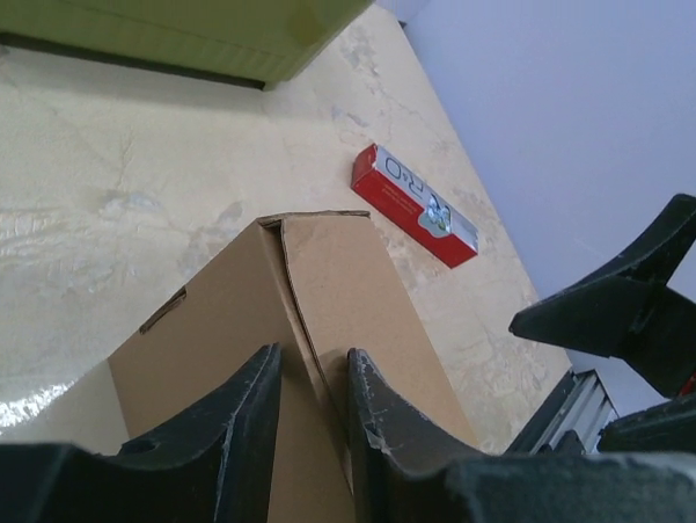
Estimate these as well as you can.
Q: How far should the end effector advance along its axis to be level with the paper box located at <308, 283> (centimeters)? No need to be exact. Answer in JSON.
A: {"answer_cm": 2}
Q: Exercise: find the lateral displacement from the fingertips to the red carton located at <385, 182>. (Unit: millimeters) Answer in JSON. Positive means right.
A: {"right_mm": 63}
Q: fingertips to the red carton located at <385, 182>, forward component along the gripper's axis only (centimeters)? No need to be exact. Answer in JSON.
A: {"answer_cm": 33}
